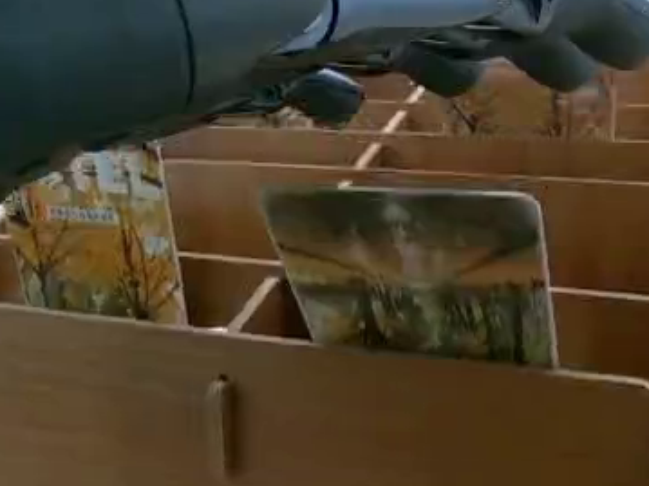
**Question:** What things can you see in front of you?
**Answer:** Picture cards, a brown divided organizer, and dark robotic fingers

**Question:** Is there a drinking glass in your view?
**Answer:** No

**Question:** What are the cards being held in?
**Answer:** A brown wooden organizer with compartments

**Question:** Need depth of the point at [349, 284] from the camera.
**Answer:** 144 mm

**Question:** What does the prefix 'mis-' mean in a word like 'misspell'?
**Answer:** The prefix 'mis-' means wrongly or badly.

